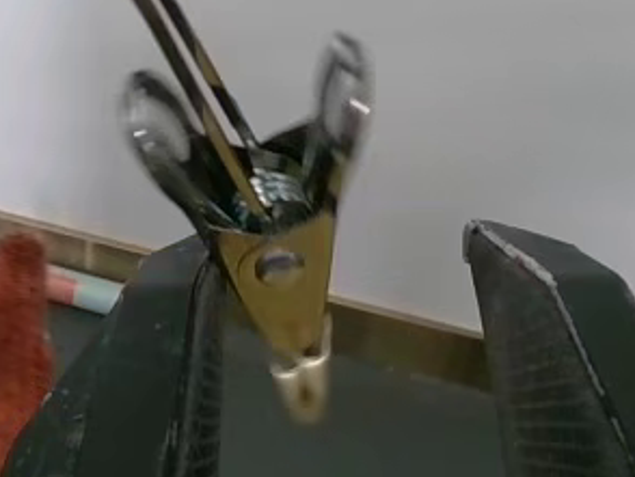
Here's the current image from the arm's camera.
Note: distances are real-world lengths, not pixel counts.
Between pixel <590, 471> and pixel <562, 335>, the distance is 1.2 centimeters.
The camera is separated from pixel <612, 475> by 6.9 centimeters.
In this photo, of pixel <590, 471> and pixel <506, 380>, the more distant one is pixel <506, 380>.
Relative to the camera, pixel <137, 326> sits at a depth of 7.9 centimeters.
